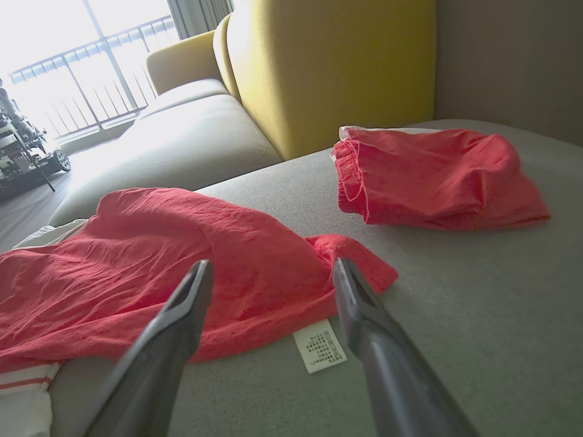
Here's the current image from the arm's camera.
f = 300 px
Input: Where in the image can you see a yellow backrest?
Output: [328, 67]
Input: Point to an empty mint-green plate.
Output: Not in this picture
